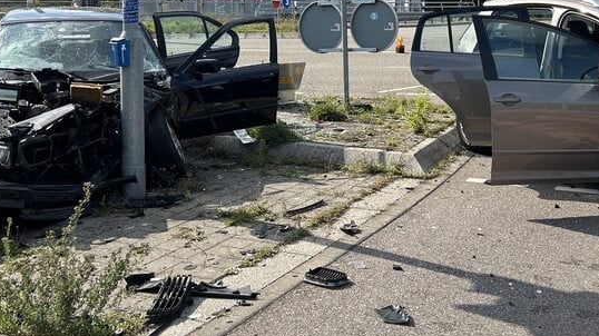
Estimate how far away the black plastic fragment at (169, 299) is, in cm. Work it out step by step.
Edges: (183, 275), (159, 325)
Real size ≈ 31.6 cm
Apparent size = √((183 − 159)² + (325 − 275)²) = 55 px
Focal length ≈ 710 px
Depth = focal length × real size ÷ apparent size = 710 × 31.6 ÷ 55 = 407.9 cm
